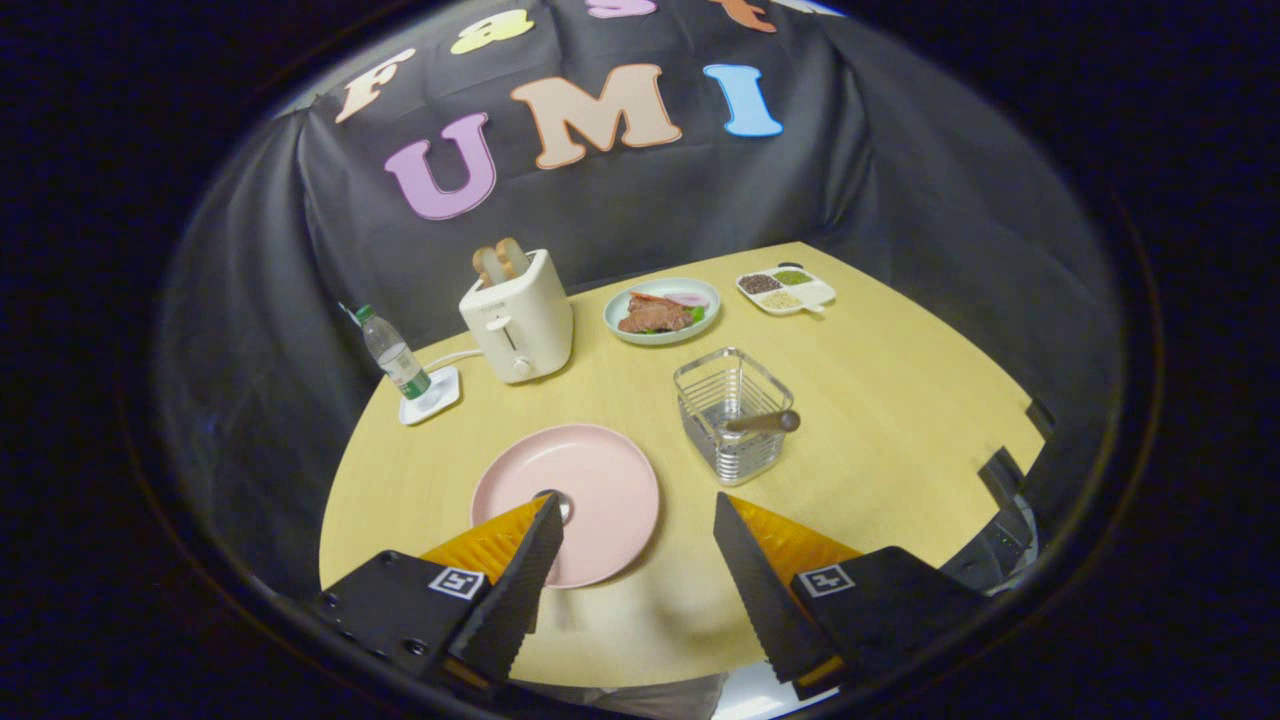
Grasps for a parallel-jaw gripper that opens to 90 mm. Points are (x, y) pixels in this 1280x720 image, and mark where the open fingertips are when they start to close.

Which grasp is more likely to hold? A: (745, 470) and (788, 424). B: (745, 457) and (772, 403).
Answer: B

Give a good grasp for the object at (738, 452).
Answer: [[690, 454], [733, 410]]

